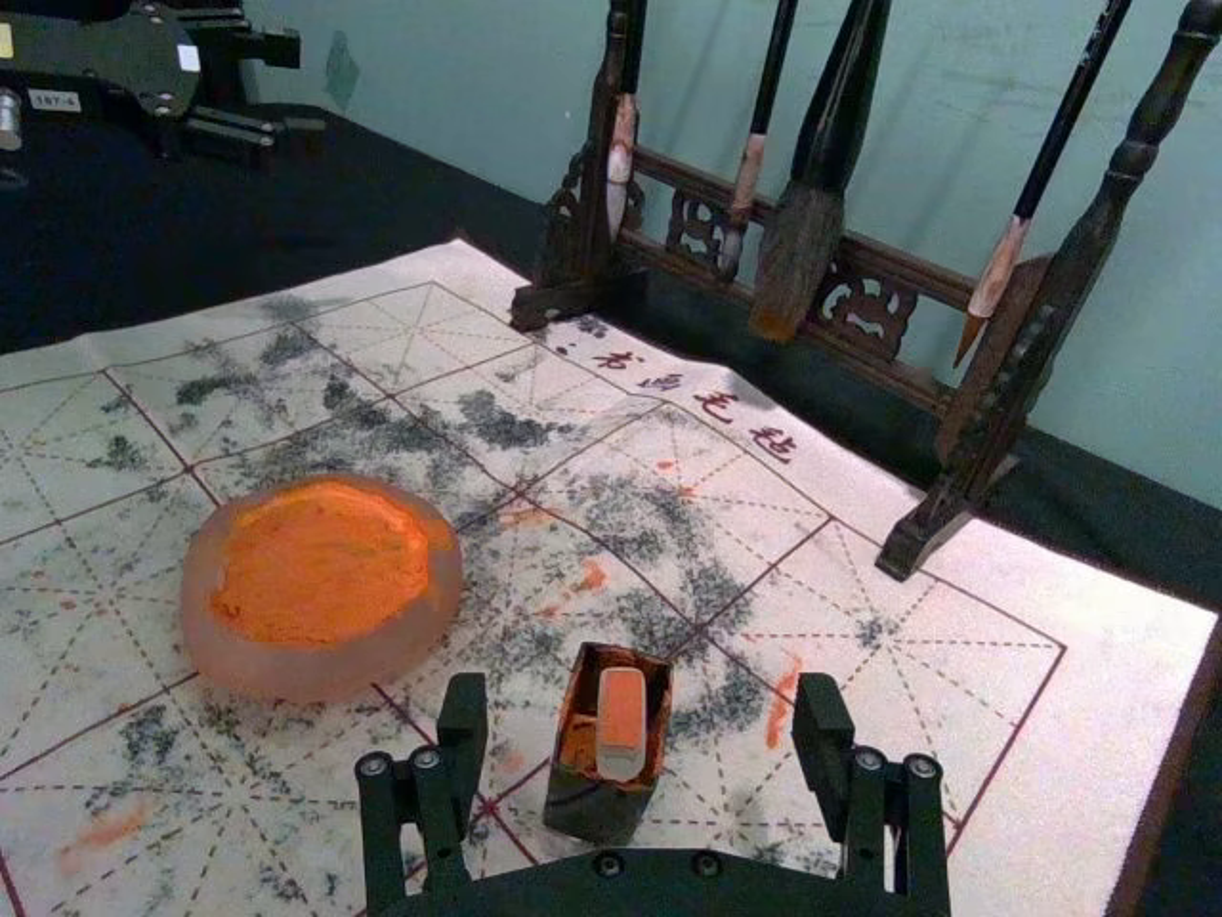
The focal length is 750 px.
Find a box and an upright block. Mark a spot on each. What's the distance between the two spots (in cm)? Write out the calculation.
Box: at (598, 810), depth ≈ 19.3 cm
Upright block: at (619, 721), depth ≈ 17.3 cm
Gap in the image plane ≈ 3.1 cm
Depth gap = 19.3 − 17.3 = 2.0 cm
Distance = √(gap in the image plane² + depth gap²) = √(3.1² + 2.0²) = 3.7 cm
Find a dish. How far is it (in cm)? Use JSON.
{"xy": [325, 572], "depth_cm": 26.1}
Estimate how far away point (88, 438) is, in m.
0.324
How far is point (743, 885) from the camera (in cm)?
9.5
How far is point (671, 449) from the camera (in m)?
0.351
